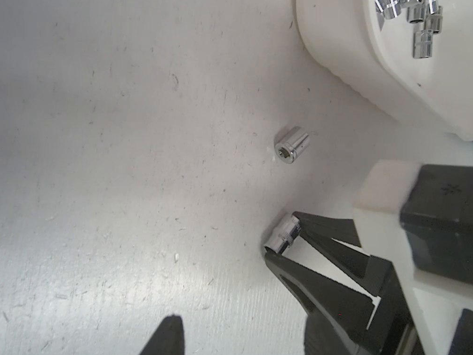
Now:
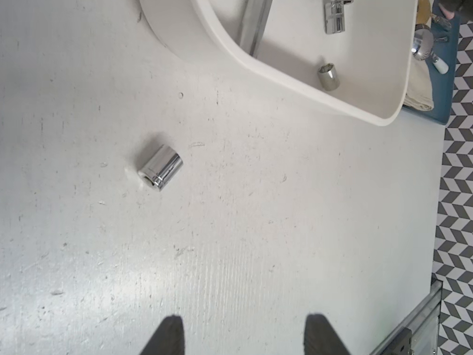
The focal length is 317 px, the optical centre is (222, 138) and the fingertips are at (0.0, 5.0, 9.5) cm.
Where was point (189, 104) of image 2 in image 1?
[312, 98]
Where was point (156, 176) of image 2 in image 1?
[292, 150]
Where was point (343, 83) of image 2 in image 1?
[427, 103]
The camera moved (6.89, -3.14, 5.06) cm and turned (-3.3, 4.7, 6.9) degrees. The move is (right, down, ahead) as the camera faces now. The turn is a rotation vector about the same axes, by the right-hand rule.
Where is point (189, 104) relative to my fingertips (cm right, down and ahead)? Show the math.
In image 1: (312, 98)
Lens distortion: small
Without the rotation = (312, 98) rotated by (3.3, -4.7, -6.9) degrees = (279, 71)
Parallax in x = 279 - 189 = 90 px
Pixels from centre = 279 - 222 = 57 px
Depth = (focal length · move right - pixels from centre · move ahead) / parallax = (317 · 6.89 - 57 · 5.06) / 90 = (2184.13 - 288.42) / 90 = 1895.71 / 90 = 21.1 cm
Right of the camera ≈ -2.1 cm
Down from the camera ≈ -2.1 cm
From the fingertips = (right, down, depth) - fingertips = (-2.1, -2.1, 21.1) - (0.0, 5.0, 9.5) = (-2.1, -7.1, 11.6) cm
Between the fingers? no
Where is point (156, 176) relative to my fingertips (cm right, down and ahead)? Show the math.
In image 1: (292, 150)
Lens distortion: small
Without the rotation = (292, 150) rotated by (3.3, -4.7, -6.9) degrees = (265, 125)
Parallax in x = 265 - 156 = 109 px
Pixels from centre = 265 - 222 = 43 px
Depth = (focal length · move right - pixels from centre · move ahead) / parallax = (317 · 6.89 - 43 · 5.06) / 109 = (2184.13 - 217.58) / 109 = 1966.55 / 109 = 18.0 cm
Right of the camera ≈ -3.8 cm
Down from the camera ≈ 2.0 cm
From the fingertips = (right, down, depth) - fingertips = (-3.8, 2.0, 18.0) - (0.0, 5.0, 9.5) = (-3.8, -3.0, 8.5) cm
Between the fingers? no
